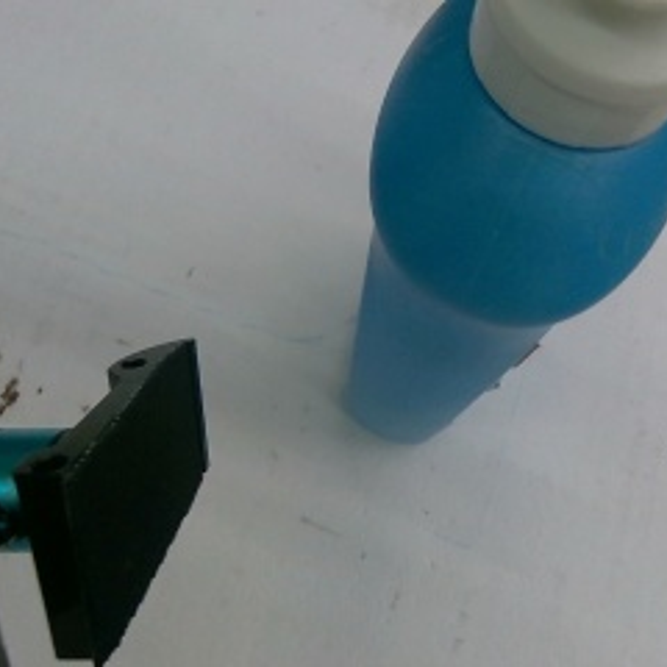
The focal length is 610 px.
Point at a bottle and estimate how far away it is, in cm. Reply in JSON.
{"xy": [534, 132], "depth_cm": 8.4}
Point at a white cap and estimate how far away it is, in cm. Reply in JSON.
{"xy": [593, 65], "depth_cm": 7.1}
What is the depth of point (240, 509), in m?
0.233
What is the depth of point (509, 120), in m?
0.085
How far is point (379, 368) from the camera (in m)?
0.162
